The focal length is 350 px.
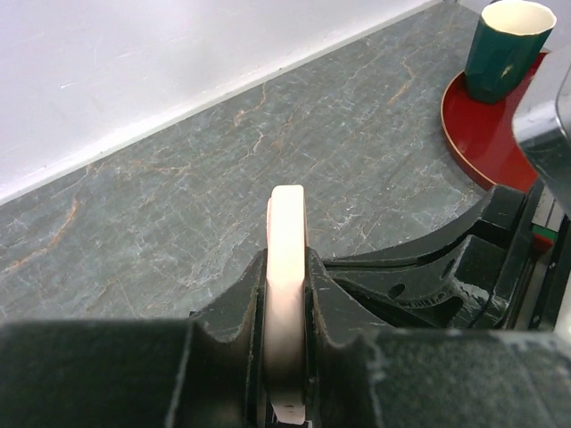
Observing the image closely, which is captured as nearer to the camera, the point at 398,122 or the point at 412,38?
the point at 398,122

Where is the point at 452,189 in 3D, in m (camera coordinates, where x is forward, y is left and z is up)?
(0.441, -0.205, 0.032)

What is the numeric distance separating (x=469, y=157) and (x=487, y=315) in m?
0.42

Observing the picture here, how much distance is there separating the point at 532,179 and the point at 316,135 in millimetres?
287

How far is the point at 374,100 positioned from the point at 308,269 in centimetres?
48.4

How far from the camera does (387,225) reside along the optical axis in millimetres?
422

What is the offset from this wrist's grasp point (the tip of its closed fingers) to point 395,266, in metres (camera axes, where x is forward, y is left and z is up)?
(0.012, -0.050, -0.005)

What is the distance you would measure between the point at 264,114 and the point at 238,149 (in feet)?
0.26

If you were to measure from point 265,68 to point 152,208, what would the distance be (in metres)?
0.31

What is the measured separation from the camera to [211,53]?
1.782 feet

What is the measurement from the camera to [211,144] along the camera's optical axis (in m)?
0.52

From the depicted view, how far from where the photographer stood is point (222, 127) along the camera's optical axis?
54.0 cm

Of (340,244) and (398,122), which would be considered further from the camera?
(398,122)

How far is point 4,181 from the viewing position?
1.658ft

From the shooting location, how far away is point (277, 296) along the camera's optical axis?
0.10m

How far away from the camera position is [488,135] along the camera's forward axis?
1.574 feet

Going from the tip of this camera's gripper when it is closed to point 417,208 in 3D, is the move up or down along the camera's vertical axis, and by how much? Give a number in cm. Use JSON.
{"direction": "up", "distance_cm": 2.7}

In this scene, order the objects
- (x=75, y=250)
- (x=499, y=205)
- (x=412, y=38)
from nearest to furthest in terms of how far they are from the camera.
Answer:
(x=499, y=205) < (x=75, y=250) < (x=412, y=38)

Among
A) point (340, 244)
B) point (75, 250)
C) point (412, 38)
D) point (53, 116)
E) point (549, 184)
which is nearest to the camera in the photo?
point (549, 184)

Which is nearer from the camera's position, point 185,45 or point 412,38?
point 185,45

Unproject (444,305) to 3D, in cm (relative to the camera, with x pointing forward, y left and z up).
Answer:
(11.5, -5.1, -3.0)

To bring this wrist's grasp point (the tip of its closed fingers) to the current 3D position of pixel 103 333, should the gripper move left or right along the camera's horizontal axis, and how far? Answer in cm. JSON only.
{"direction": "left", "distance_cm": 1.7}

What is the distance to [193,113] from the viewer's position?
56.6 cm

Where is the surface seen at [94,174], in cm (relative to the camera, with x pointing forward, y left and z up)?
(51.3, 29.0, 6.0)

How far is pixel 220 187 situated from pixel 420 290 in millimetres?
384

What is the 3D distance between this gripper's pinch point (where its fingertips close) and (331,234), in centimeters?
27.8

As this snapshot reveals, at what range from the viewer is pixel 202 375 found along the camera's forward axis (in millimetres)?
44
